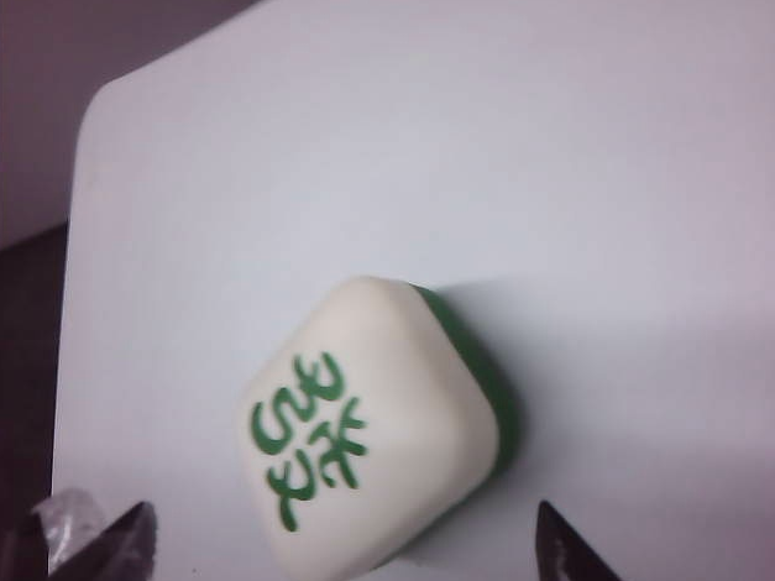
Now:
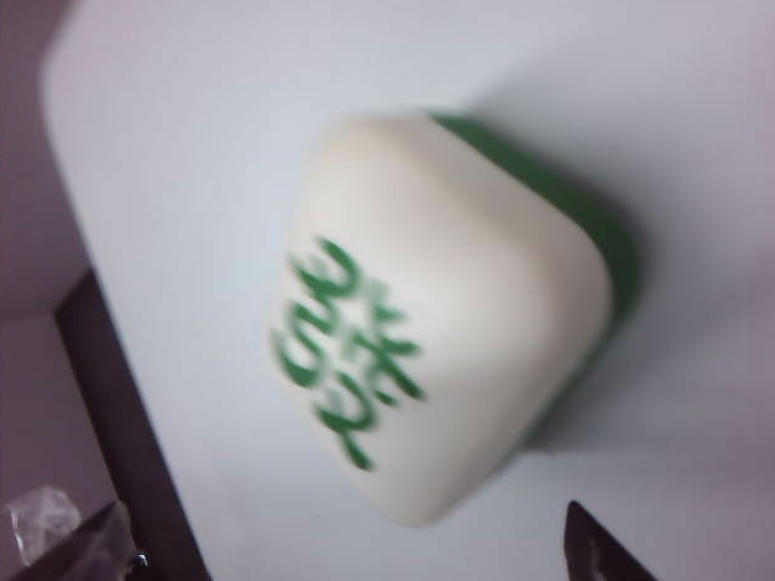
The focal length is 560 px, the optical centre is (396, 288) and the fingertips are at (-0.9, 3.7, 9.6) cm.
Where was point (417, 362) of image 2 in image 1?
[361, 461]
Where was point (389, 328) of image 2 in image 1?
[349, 430]
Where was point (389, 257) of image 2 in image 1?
[369, 383]
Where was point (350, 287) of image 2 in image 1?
[333, 393]
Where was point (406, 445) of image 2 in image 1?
[329, 520]
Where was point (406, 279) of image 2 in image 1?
[375, 402]
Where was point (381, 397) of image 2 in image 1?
[325, 478]
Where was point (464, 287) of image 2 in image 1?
[409, 420]
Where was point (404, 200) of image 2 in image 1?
[390, 349]
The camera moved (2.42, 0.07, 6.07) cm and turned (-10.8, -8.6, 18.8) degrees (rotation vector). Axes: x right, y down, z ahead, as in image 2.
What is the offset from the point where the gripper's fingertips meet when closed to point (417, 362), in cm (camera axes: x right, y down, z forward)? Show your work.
In image 1: (361, 461)
Lens distortion: small
Corrected for the turn = (361, 461) rotated by (10.8, 8.6, -18.8) degrees = (483, 342)
Shift in x = 483 - 417 = 66 px
Pixels from centre = 483 - 396 = 87 px
Depth = (focal length * move right - pixels from centre * move ahead) / shift = (560 * 2.42 - 87 * 6.07) / 66 = (1355.2 - 528.09) / 66 = 827.11 / 66 = 12.5 cm
Right of the camera = (x - centre x) * depth / focal length = (417 - 396) * 12.5 / 560 = 0.5 cm
Down from the camera = (y - centre y) * depth / focal length = (362 - 288) * 12.5 / 560 = 1.7 cm
Offset = (right, down, depth) - fingertips = (0.5, 1.7, 12.5) - (-0.9, 3.7, 9.6) = (1.4, -2.0, 2.9) cm
Between the fingers? no
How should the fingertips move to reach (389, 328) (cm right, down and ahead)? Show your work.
In image 1: (349, 430)
Lens distortion: small
Corrected for the turn = (349, 430) rotated by (10.8, 8.6, -18.8) degrees = (462, 317)
Shift in x = 462 - 389 = 73 px
Pixels from centre = 462 - 396 = 66 px
Depth = (focal length * move right - pixels from centre * move ahead) / shift = (560 * 2.42 - 66 * 6.07) / 73 = (1355.2 - 400.62) / 73 = 954.58 / 73 = 13.1 cm
Right of the camera = (x - centre x) * depth / focal length = (389 - 396) * 13.1 / 560 = -0.2 cm
Down from the camera = (y - centre y) * depth / focal length = (328 - 288) * 13.1 / 560 = 0.9 cm
Offset = (right, down, depth) - fingertips = (-0.2, 0.9, 13.1) - (-0.9, 3.7, 9.6) = (0.7, -2.8, 3.5) cm
Between the fingers? no
